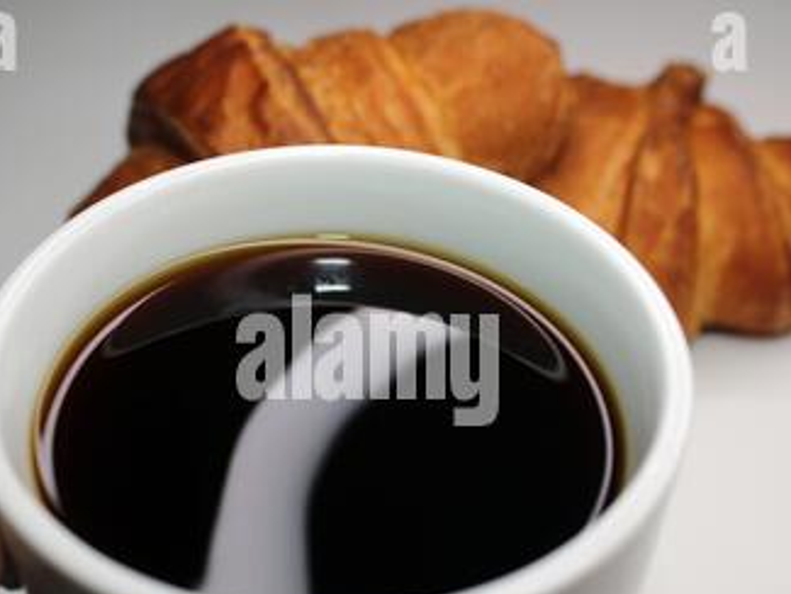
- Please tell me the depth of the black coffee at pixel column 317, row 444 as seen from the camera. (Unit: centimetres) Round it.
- 29 centimetres
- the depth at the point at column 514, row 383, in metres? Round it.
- 0.30 metres
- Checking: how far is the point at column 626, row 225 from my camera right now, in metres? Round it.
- 0.40 metres
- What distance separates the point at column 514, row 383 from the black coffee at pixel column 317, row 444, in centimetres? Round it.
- 3 centimetres
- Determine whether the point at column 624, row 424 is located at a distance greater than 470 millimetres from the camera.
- no
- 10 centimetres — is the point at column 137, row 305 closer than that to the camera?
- no
